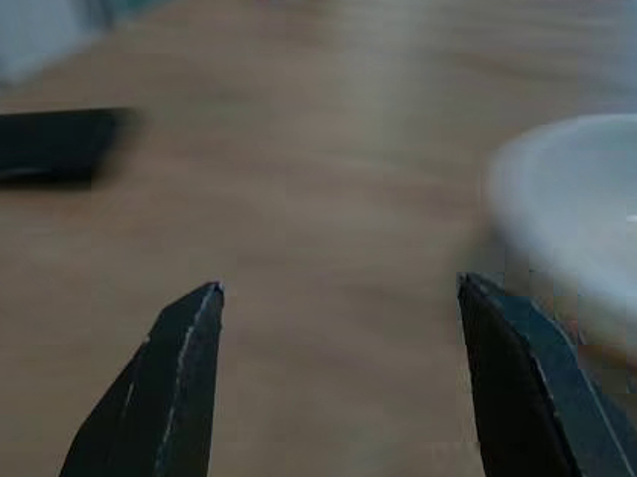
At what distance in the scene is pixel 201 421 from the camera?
0.090 meters

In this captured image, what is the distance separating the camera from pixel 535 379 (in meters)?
0.078

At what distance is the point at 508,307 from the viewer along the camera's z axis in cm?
9.2

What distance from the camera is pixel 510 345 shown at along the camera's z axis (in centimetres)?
8.5

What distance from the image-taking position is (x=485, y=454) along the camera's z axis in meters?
0.097

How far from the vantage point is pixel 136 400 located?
0.076 m

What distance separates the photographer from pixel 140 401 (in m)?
0.075

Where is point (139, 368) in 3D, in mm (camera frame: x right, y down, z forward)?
(-23, 17, 82)

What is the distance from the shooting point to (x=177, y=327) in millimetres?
90

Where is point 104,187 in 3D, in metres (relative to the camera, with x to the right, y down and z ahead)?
(-0.127, -0.030, 0.371)

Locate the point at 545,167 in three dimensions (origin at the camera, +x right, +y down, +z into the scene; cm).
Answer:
(10.7, -3.3, 30.0)

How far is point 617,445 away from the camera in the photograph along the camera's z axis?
2.76 inches
